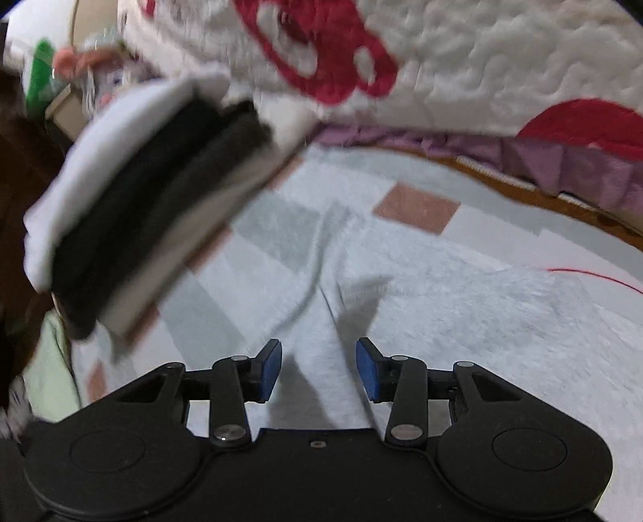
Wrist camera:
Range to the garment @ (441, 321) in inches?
7.4 in.
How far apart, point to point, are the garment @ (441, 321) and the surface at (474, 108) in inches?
6.9 in.
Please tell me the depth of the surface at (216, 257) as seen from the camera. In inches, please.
13.0 in.
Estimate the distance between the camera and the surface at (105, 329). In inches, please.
14.8 in.
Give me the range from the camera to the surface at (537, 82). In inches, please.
5.1 in.
